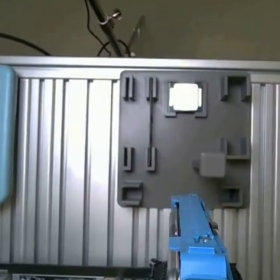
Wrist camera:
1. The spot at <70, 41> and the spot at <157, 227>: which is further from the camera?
spot at <70, 41>
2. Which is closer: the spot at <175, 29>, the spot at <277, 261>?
spot at <277, 261>
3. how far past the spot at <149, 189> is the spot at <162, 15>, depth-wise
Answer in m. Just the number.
0.90
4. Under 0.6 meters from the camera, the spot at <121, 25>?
no
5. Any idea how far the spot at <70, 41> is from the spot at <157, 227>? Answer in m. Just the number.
1.15
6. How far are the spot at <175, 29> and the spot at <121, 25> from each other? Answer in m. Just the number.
0.24
